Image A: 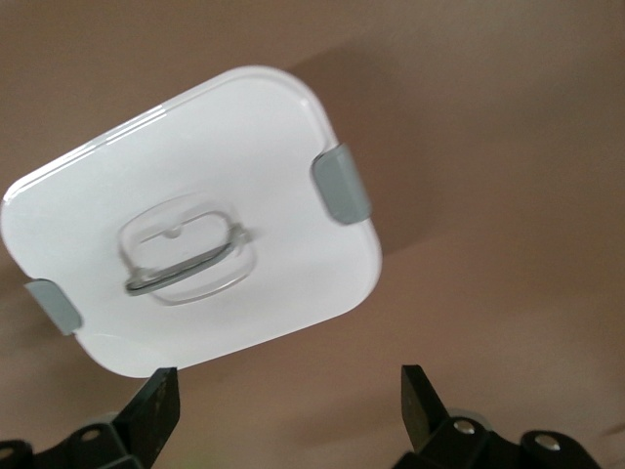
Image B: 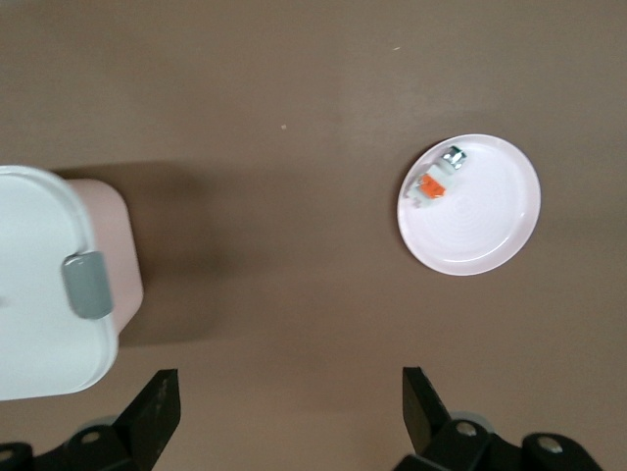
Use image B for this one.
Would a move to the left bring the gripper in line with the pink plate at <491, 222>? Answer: nope
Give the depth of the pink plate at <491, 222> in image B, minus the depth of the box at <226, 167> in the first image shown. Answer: 190 millimetres
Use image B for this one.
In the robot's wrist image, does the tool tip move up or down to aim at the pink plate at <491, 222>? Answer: up
